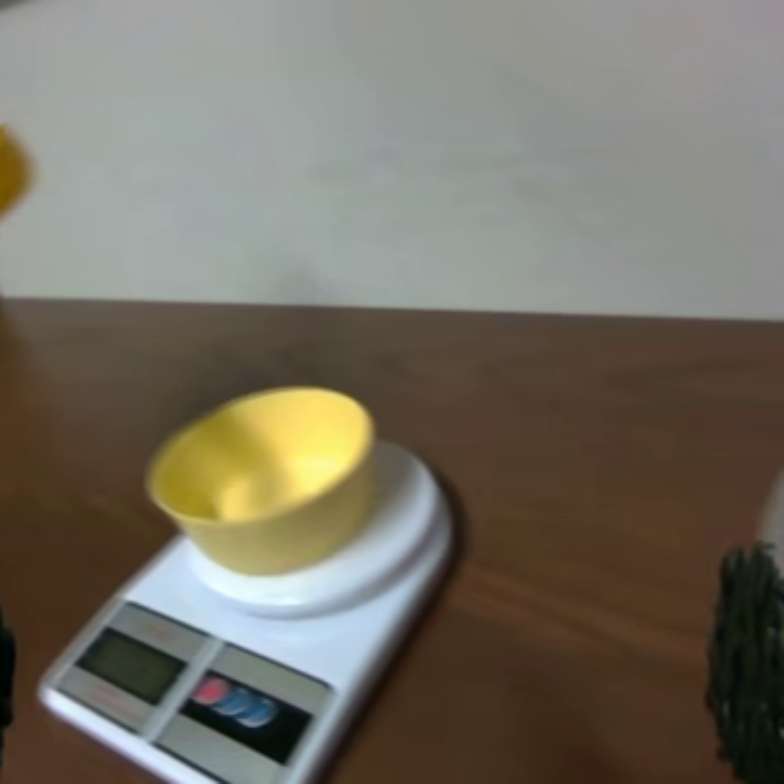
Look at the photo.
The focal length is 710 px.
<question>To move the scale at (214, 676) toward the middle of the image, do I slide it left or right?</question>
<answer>Right.</answer>
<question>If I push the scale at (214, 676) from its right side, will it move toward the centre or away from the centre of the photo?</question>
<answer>Away from the centre.</answer>
